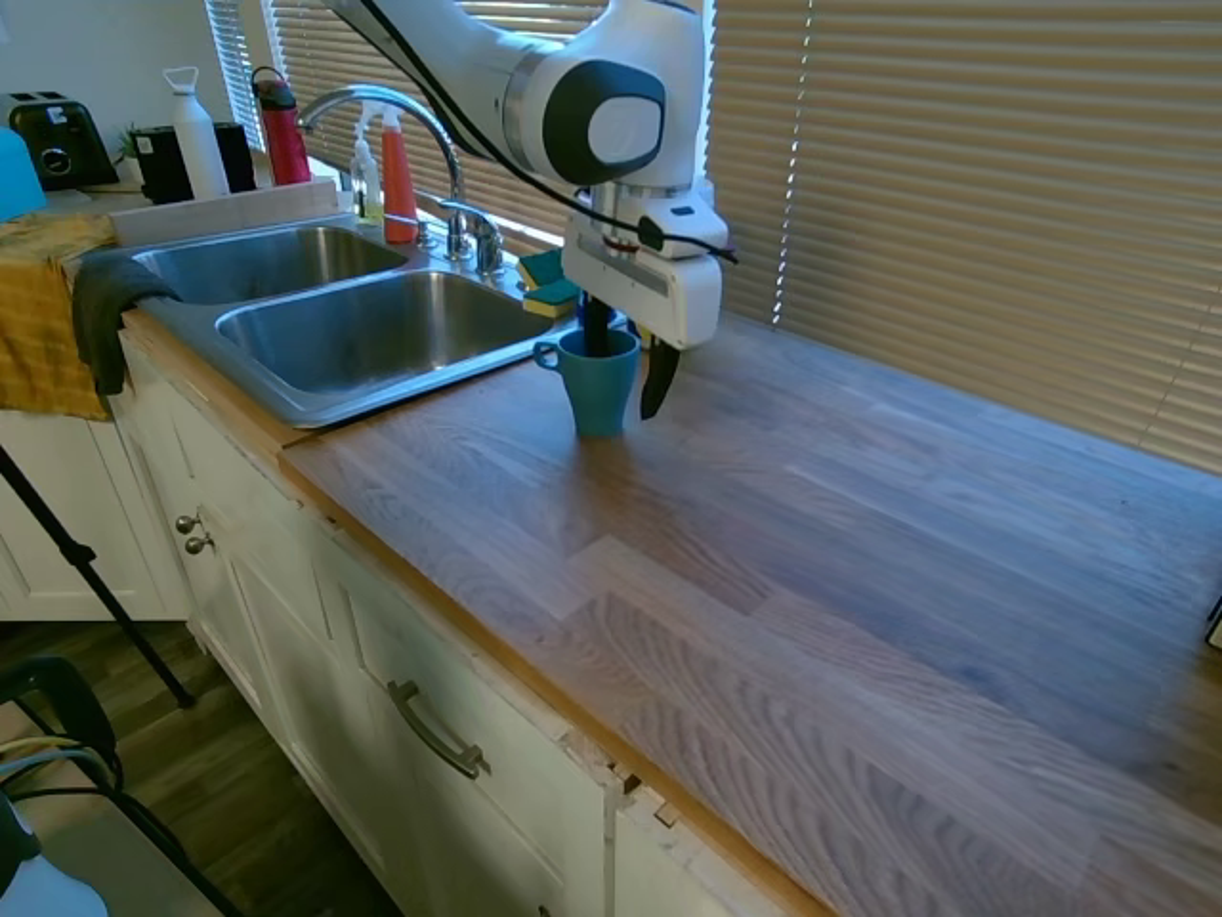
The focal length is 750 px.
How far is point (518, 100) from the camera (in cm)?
52.3
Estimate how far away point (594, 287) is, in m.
0.718
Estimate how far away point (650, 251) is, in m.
0.618
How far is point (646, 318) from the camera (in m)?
0.662
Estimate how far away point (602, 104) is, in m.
0.514
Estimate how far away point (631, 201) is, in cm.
60.7
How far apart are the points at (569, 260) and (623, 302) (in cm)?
9.4
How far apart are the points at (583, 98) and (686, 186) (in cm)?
14.2
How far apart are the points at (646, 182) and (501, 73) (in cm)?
13.7
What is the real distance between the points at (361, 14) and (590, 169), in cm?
17.7
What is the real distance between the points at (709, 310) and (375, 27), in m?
0.317
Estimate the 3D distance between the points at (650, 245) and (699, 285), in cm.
5.2
